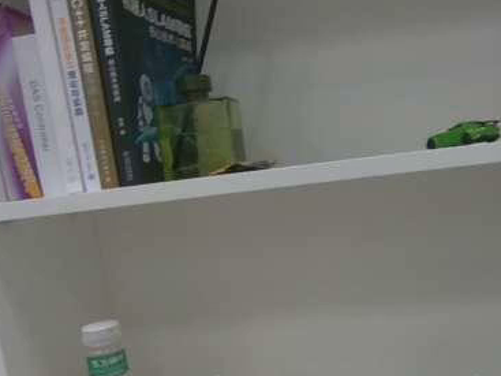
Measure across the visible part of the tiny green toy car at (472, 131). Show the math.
True span ≈ 7.2 cm
Edge pixels: (429, 138), (500, 128)
Span in pixels = √((500 - 429)² + (138 - 128)²) = 72 px
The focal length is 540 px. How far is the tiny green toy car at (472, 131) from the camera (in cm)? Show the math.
Distance = focal length · true span / span in pixels = 540 · 7.2 / 72 = 54.0 cm
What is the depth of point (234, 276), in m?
0.77
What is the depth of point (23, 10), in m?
0.65
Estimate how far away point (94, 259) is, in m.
0.77
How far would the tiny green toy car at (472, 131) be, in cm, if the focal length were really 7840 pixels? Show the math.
Distance = focal length · true span / span in pixels = 7840 · 7.2 / 72 = 784.0 cm
